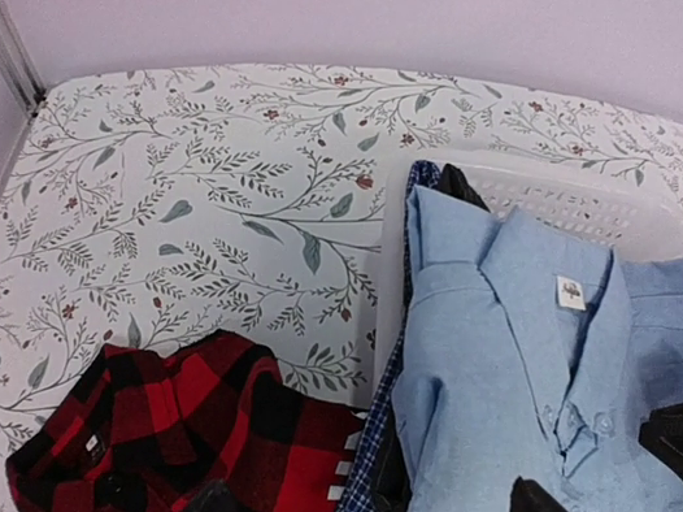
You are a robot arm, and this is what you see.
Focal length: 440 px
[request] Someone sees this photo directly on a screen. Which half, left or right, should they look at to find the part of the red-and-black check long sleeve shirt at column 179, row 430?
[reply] left
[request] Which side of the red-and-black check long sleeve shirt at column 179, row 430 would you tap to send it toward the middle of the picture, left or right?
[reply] left
